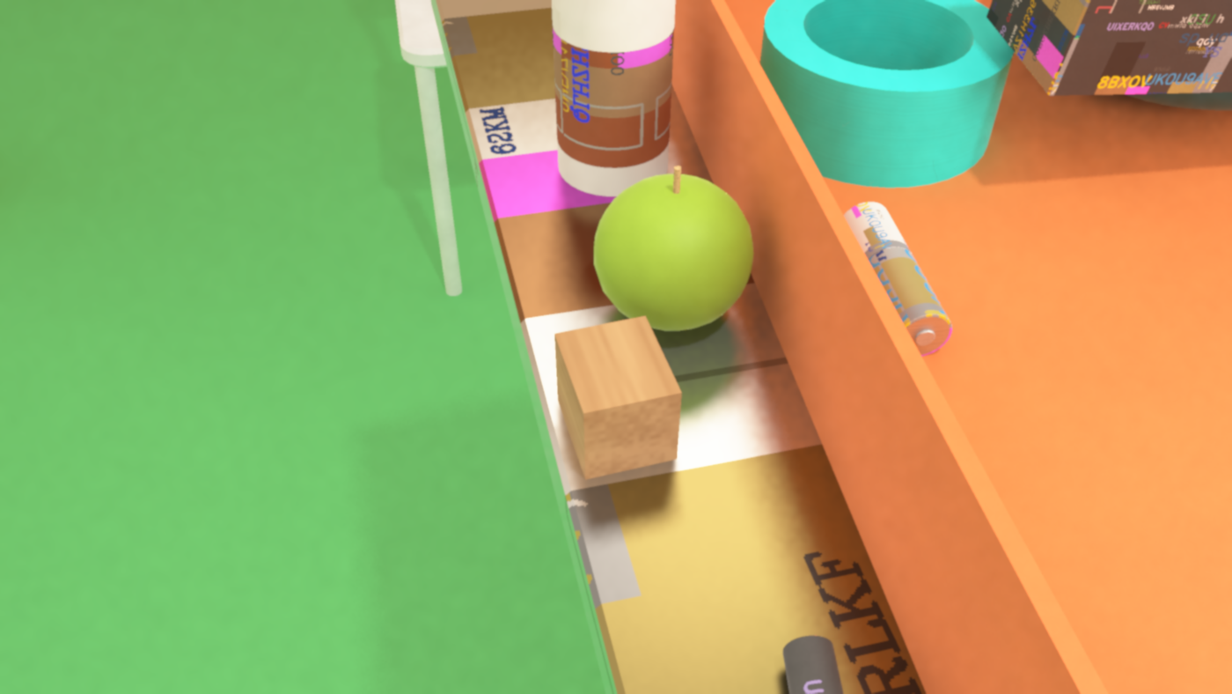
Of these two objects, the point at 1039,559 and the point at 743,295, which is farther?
the point at 743,295

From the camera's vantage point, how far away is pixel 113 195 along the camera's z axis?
6.641 feet

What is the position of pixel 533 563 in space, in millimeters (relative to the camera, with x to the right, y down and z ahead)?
(-110, 290, 1408)

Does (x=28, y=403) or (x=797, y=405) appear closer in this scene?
(x=797, y=405)

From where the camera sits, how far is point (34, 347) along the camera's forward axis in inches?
67.38

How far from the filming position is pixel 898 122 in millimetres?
445

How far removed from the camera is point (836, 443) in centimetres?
34.6

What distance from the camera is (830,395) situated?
347 millimetres

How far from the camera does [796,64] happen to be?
0.452 metres

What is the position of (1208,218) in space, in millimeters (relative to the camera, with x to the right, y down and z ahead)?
(255, -55, 452)

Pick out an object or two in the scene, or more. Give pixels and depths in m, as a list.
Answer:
- battery (900, 276): 0.390 m
- block (617, 396): 0.332 m

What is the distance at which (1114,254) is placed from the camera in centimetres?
43.4

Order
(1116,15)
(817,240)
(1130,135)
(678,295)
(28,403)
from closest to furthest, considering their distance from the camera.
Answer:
(817,240)
(678,295)
(1116,15)
(1130,135)
(28,403)

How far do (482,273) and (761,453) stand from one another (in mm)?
1533

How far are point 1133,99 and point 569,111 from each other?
29.0cm

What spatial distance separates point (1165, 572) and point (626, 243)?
7.92 inches

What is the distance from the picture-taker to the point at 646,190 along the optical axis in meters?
0.378

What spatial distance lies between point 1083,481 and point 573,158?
0.244 metres
